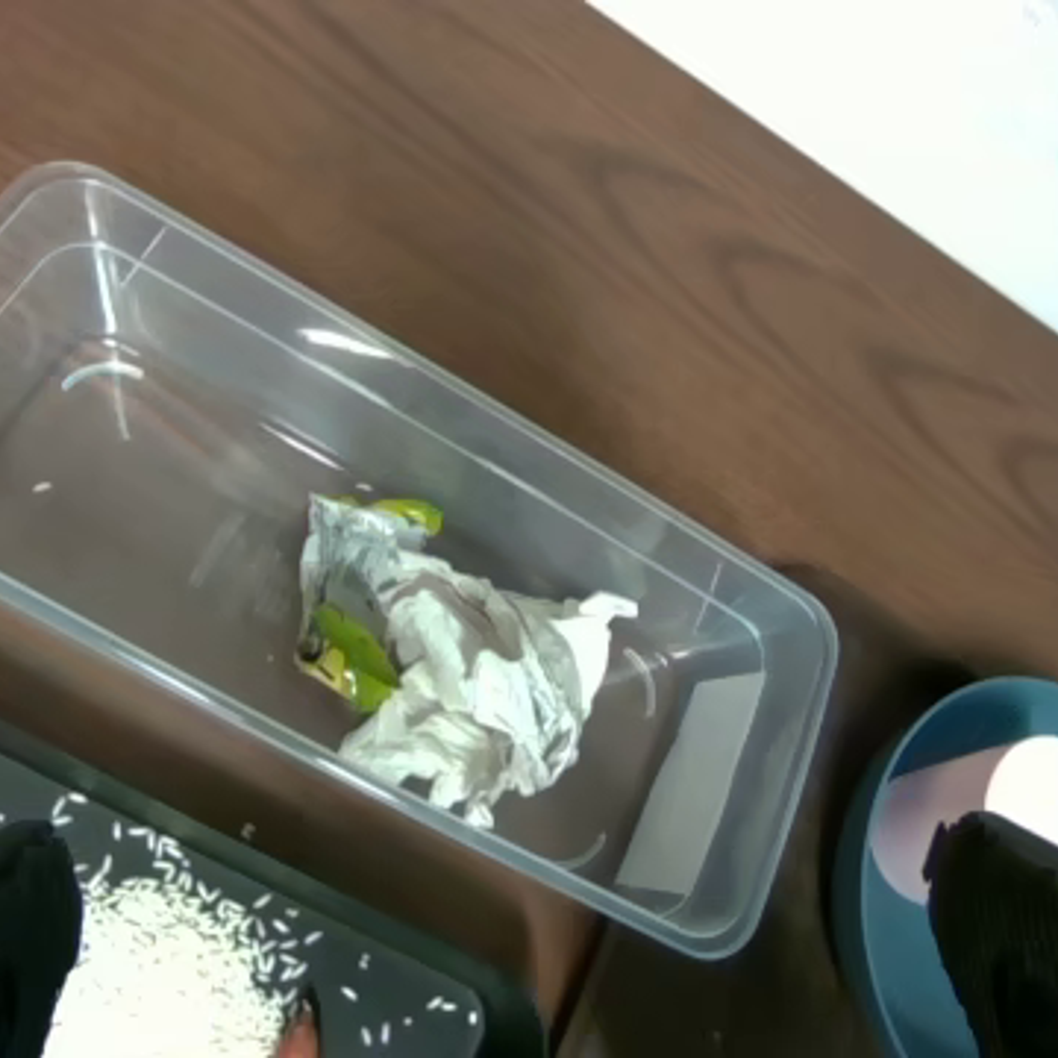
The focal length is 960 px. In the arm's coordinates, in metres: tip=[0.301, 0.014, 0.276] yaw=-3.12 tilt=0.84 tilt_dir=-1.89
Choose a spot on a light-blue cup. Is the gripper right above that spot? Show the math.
Light-blue cup: pixel (1015, 706)
Where the gripper would land: (223, 852)
Error right in the image ~ 0.346 m
Error up in the image ~ 0.066 m
Image right, in the arm's axes = (cos(yaw), sin(yaw)) = (cos(-3.12), sin(-3.12)) = (-1.000, -0.022)
Image up, in the arm's axes = (-sin(yaw), cos(yaw)) = (0.022, -1.000)
Move = error right * image right + error up * image up = 0.346 * (-1.000, -0.022) + 0.066 * (0.022, -1.000) = (-0.345, -0.074) m
Goal = tip + move = (0.301, 0.014) + (-0.345, -0.074) = (-0.044, -0.060) m
Distance to move = sqrt((-0.345)**2 + (-0.074)**2) = 0.353 m
Lined up (within 0.02 m)? 0.353 >= 0.02, so no
